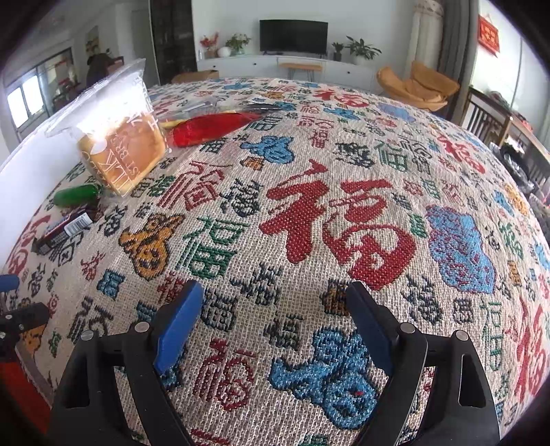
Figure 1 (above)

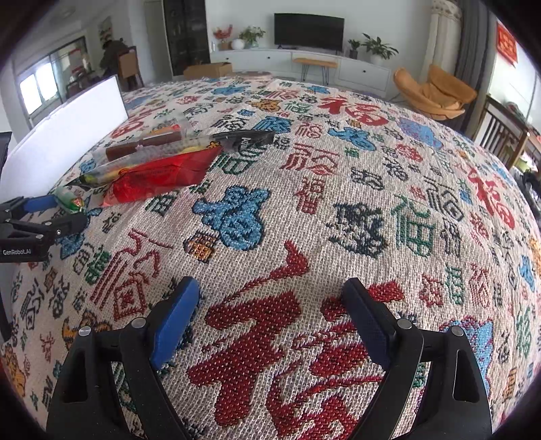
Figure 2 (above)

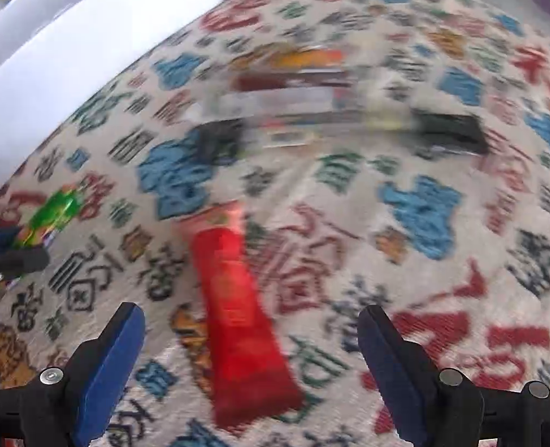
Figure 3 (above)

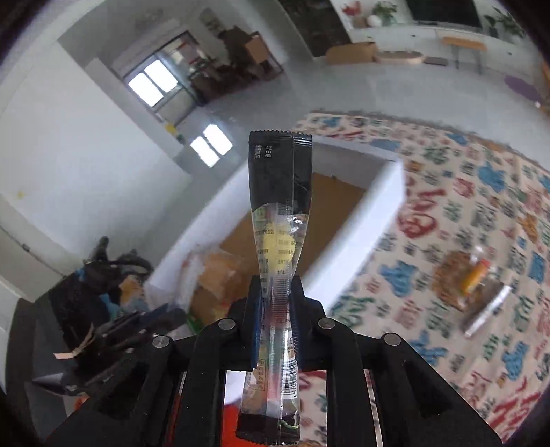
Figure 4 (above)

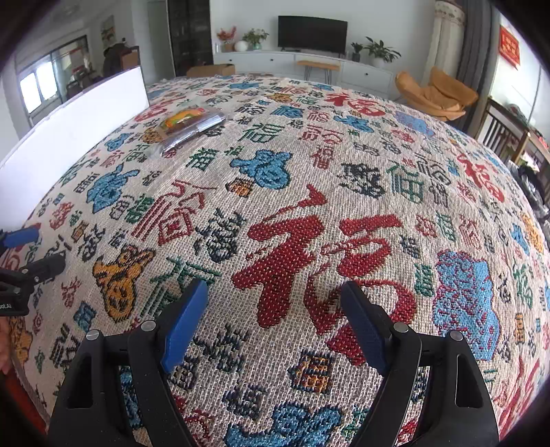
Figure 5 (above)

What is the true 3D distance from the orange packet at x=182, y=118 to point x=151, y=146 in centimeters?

5.7

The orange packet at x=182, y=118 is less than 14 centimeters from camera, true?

No

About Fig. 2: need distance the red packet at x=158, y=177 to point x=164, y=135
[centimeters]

9.8

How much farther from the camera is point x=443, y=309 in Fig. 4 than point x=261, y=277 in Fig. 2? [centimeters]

9.0

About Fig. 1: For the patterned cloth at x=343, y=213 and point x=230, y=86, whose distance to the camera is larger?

point x=230, y=86

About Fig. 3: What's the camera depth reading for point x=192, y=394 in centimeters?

16.9

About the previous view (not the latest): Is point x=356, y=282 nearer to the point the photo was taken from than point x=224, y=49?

Yes

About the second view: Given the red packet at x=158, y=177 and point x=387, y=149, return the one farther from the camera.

point x=387, y=149

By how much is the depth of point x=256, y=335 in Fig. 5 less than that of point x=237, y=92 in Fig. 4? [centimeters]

354.0

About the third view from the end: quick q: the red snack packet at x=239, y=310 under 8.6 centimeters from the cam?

No

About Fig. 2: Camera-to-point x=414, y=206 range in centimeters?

14.7

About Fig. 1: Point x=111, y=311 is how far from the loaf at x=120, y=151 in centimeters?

13.1

